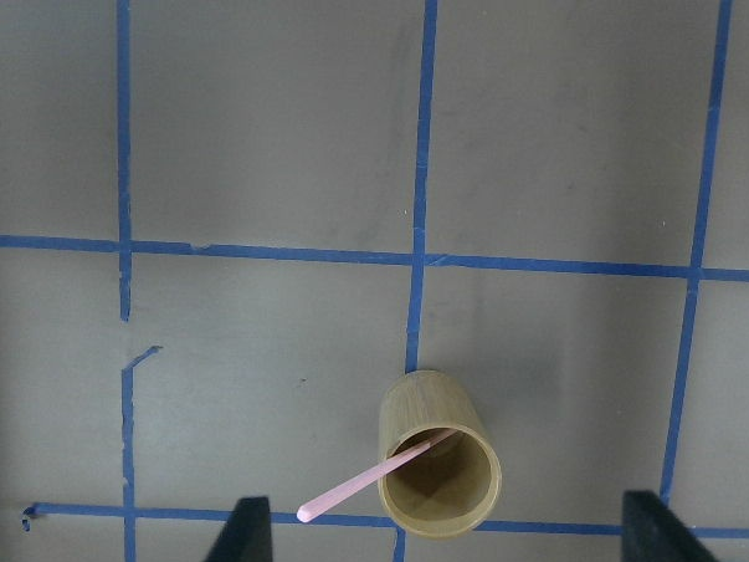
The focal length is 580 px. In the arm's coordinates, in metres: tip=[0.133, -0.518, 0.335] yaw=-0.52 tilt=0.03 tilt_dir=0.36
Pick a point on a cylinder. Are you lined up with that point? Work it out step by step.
Cylinder: pixel (440, 494)
Where the gripper would land: (408, 330)
Error right in the picture ≈ 0.021 m
Error up in the picture ≈ -0.115 m
Picture right, in the arm's axes = (cos(yaw), sin(yaw)) = (cos(-0.52), sin(-0.52)) = (0.868, -0.497)
Picture up, in the arm's axes = (-sin(yaw), cos(yaw)) = (0.497, 0.868)
Move = error right × picture right + error up × picture up = 0.021 × (0.868, -0.497) + (-0.115) × (0.497, 0.868) = (-0.039, -0.110) m
New position = tip + move = (0.133, -0.518) + (-0.039, -0.110) = (0.094, -0.628) m
Length of the move = √((-0.039)² + (-0.110)²) = 0.117 m
Lined up (within 0.02 m)? 0.117 ≥ 0.02, so no
